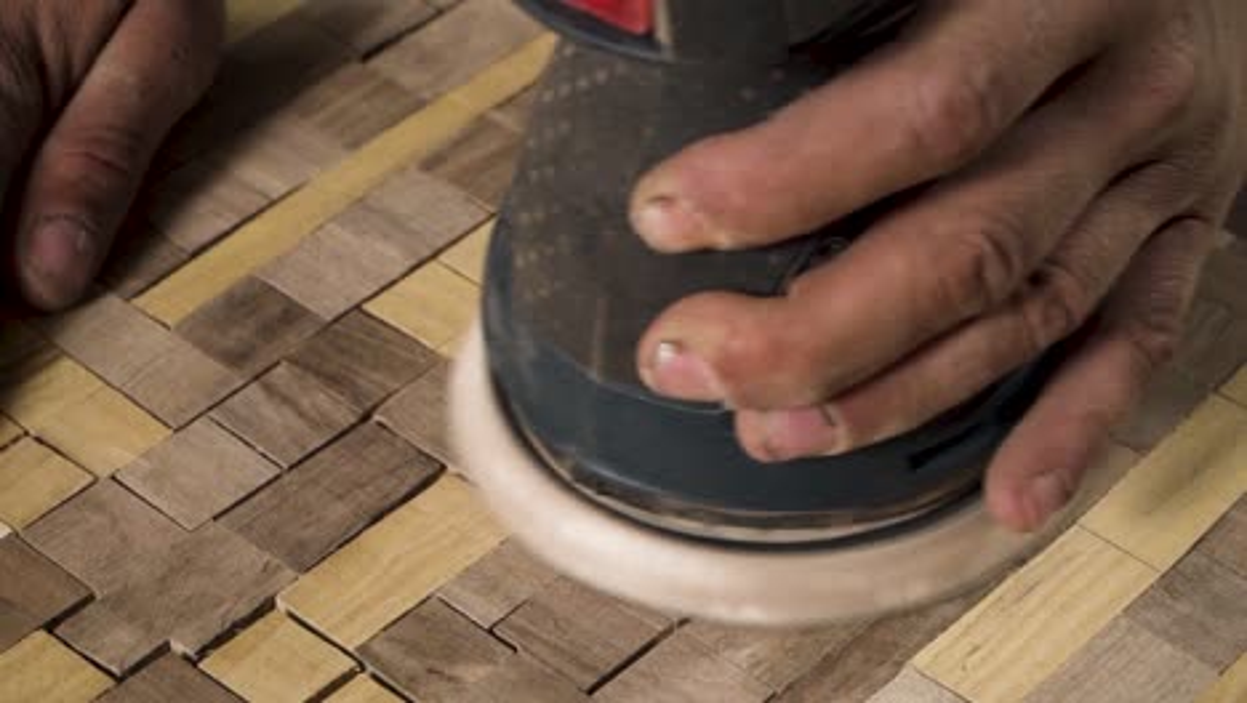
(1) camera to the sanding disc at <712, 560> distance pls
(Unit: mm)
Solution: The camera is 730 millimeters from the sanding disc at <712, 560>.
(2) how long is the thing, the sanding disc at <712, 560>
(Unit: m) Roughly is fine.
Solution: close to 0.12 meters
